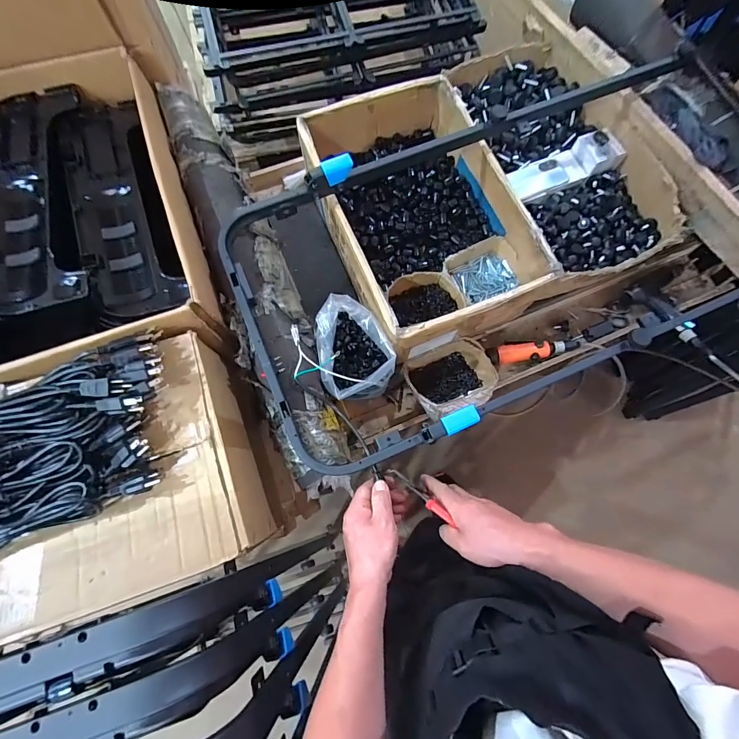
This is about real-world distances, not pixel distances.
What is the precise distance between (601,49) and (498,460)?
123.5 centimetres

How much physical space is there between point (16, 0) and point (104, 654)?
1.055 meters

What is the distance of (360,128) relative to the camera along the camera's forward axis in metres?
0.835

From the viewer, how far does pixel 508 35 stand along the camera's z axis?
98.6cm

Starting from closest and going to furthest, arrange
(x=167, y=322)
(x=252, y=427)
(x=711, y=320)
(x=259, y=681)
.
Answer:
(x=259, y=681) < (x=167, y=322) < (x=252, y=427) < (x=711, y=320)

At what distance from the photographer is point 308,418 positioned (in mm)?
594

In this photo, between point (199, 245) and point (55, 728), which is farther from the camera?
point (199, 245)

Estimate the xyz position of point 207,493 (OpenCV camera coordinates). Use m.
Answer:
(-0.226, 0.174, 0.521)

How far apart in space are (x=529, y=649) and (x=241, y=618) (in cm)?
32.9

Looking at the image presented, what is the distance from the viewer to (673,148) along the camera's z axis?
30.86 inches

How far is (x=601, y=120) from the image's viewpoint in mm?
875

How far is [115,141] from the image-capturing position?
0.727 meters

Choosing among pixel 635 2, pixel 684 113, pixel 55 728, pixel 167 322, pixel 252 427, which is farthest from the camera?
pixel 635 2

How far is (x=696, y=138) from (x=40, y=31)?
1.310 meters

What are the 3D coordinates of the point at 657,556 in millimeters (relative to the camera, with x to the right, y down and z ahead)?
(1141, 741, 1481)

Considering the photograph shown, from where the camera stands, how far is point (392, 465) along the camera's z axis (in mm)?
1420

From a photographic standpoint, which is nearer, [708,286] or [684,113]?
[684,113]

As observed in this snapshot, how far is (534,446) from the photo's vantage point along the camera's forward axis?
1.405 metres

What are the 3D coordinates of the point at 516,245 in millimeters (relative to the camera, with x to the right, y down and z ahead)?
(306, -258, 777)

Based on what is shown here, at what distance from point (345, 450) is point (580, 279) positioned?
0.567 meters

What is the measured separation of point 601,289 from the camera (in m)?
0.917

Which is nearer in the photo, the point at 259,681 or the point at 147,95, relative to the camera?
the point at 259,681

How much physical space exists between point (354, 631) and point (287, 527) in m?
0.377
